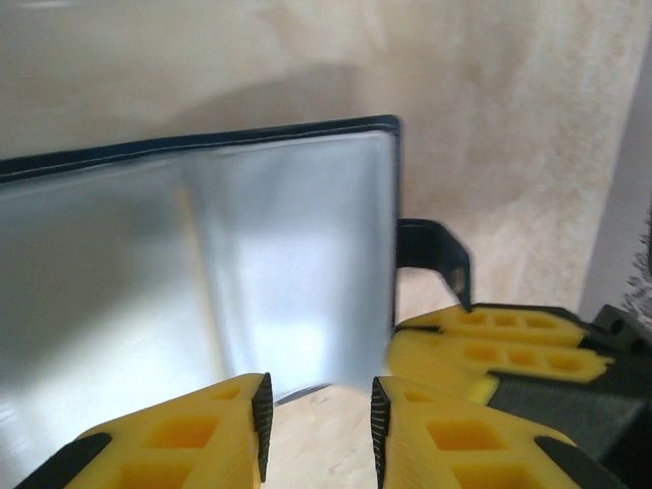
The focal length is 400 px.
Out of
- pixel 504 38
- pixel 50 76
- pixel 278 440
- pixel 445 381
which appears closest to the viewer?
pixel 50 76

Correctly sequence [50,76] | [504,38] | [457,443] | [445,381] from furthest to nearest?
[504,38], [445,381], [50,76], [457,443]

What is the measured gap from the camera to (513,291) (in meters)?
0.346

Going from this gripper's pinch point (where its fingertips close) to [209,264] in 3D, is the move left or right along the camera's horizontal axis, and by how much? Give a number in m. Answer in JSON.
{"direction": "left", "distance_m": 0.035}

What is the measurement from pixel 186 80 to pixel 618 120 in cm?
51.2

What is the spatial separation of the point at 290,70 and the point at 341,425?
173 mm

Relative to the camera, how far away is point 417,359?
0.128 metres

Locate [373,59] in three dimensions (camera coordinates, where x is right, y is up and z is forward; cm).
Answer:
(2.2, 7.7, 16.3)

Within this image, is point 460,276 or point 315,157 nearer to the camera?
point 315,157

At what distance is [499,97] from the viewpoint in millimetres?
244

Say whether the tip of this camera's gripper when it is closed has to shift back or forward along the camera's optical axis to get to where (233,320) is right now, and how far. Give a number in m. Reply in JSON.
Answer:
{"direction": "forward", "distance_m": 0.043}

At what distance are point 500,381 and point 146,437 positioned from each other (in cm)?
8.9

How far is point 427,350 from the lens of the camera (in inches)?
4.98

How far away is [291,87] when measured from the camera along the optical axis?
0.140 meters

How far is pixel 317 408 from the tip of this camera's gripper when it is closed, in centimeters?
10.9

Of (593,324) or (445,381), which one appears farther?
(593,324)

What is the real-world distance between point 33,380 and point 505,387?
126 mm

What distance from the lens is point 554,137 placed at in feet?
1.065

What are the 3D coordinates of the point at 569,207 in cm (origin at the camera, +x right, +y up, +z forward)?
(25.1, 4.1, 39.8)

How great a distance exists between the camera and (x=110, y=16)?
0.098 m

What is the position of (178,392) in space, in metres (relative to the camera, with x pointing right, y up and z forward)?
(-0.047, -0.049, 0.134)

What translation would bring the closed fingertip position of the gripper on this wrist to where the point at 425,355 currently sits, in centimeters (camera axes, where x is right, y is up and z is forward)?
(3.2, 0.1, 3.1)

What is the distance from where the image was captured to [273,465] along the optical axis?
0.182m

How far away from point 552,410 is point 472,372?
0.022 m

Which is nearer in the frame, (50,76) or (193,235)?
(50,76)

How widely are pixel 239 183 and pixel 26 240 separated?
0.056 metres

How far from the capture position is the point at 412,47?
0.582 ft
